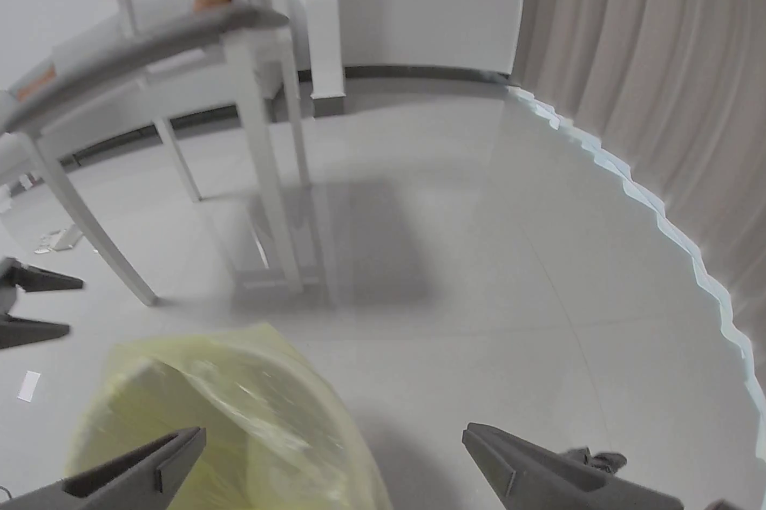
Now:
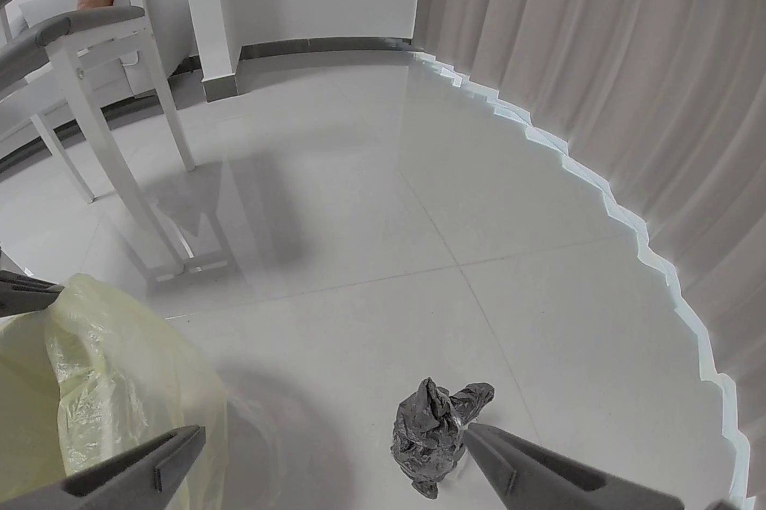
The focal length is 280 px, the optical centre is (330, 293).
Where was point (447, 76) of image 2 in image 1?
[543, 116]
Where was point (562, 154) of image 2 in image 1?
[658, 214]
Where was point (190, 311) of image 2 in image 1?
[310, 336]
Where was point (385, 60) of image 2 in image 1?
[482, 93]
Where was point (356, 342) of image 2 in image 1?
[478, 392]
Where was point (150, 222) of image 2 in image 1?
[288, 242]
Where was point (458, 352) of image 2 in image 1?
[567, 413]
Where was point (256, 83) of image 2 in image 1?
[360, 104]
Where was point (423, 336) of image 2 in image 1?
[538, 394]
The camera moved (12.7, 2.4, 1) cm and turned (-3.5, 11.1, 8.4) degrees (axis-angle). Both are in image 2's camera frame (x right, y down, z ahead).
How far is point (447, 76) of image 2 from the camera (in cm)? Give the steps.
In image 1: (543, 116)
Lens distortion: too large to triangulate
Depth ≈ 121.9 cm
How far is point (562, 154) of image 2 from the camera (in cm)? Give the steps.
In image 1: (658, 214)
Lens distortion: too large to triangulate
Depth ≈ 77.2 cm
